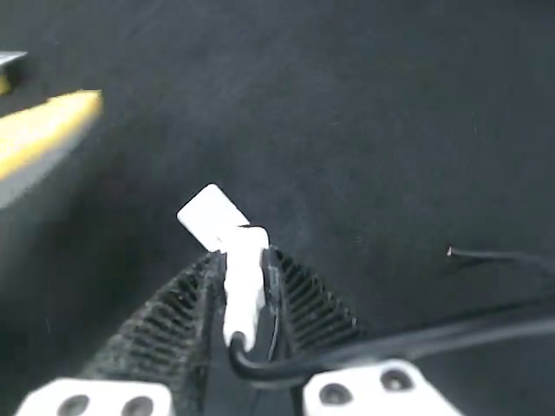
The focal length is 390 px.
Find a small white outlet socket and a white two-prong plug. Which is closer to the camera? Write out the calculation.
Small white outlet socket: at (206, 213), depth ≈ 25.4 cm
White two-prong plug: at (244, 282), depth ≈ 12.2 cm
Comparison: 12.2 < 25.4
Closer: white two-prong plug
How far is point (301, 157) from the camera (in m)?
0.273
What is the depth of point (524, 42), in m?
0.298
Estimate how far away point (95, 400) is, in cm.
7.1
